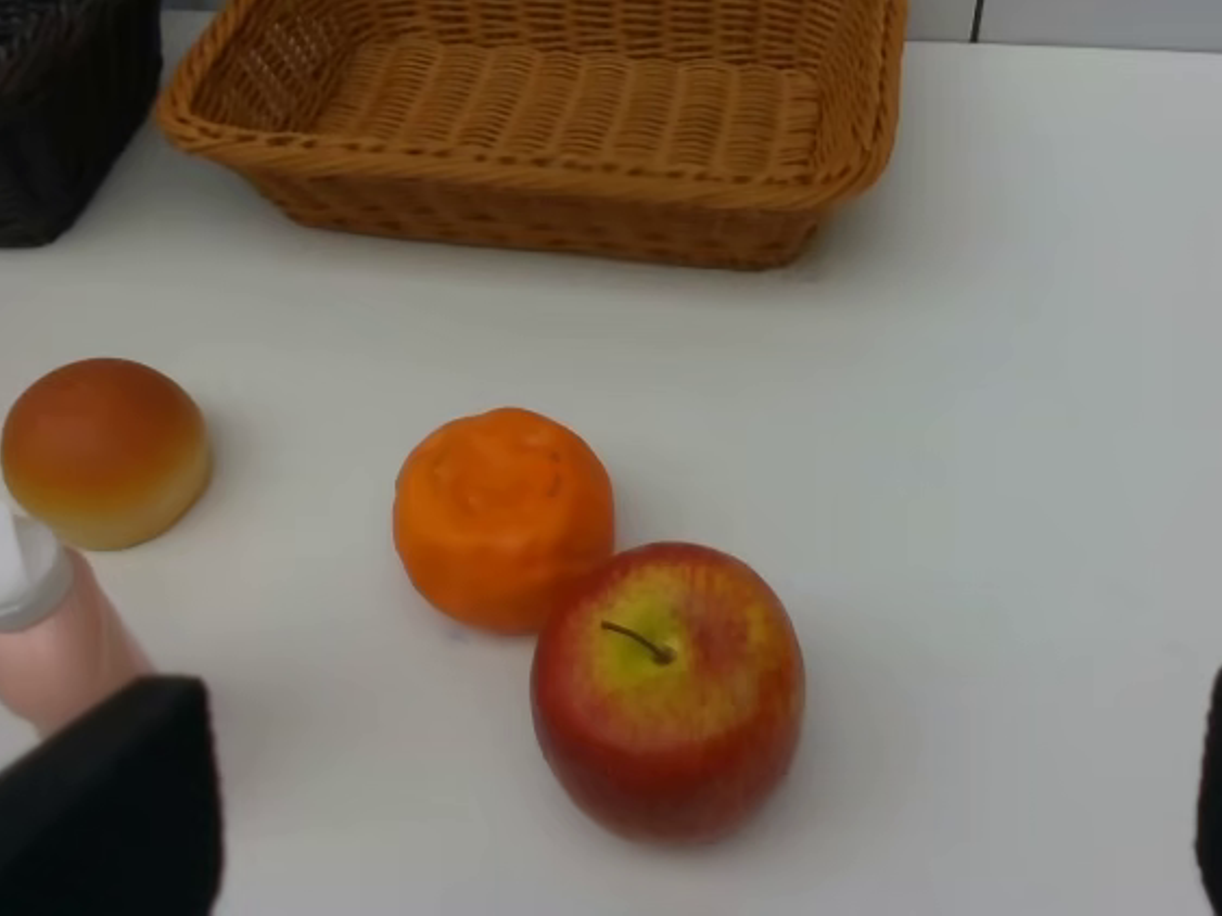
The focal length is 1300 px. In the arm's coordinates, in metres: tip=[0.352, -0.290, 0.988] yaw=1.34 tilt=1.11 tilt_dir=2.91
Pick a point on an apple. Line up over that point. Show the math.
Apple: pixel (667, 689)
Spot straight below the gripper: below the image
Error right in the image ≈ -0.007 m
Error up in the image ≈ 0.114 m
Image right, in the arm's axes = (cos(yaw), sin(yaw)) = (cos(1.34), sin(1.34)) = (0.229, 0.973)
Image up, in the arm's axes = (-sin(yaw), cos(yaw)) = (-0.973, 0.229)
Move = error right × image right + error up × image up = -0.007 × (0.229, 0.973) + 0.114 × (-0.973, 0.229) = (-0.113, 0.019) m
New position = tip + move = (0.352, -0.290) + (-0.113, 0.019) = (0.239, -0.271) m
Length of the move = √((-0.113)² + 0.019²) = 0.115 m
Lined up before moving (within 0.02 m)? 0.115 ≥ 0.02, so no
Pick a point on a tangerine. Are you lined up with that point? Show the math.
Tangerine: pixel (502, 515)
Spot straight below the gripper: below the image
Error right in the image ≈ -0.058 m
Error up in the image ≈ 0.182 m
Image right, in the arm's axes = (cos(yaw), sin(yaw)) = (cos(1.34), sin(1.34)) = (0.229, 0.973)
Image up, in the arm's axes = (-sin(yaw), cos(yaw)) = (-0.973, 0.229)
Move = error right × image right + error up × image up = -0.058 × (0.229, 0.973) + 0.182 × (-0.973, 0.229) = (-0.190, -0.015) m
New position = tip + move = (0.352, -0.290) + (-0.190, -0.015) = (0.162, -0.305) m
Length of the move = √((-0.190)² + (-0.015)²) = 0.191 m
Lined up (within 0.02 m)? 0.191 ≥ 0.02, so no
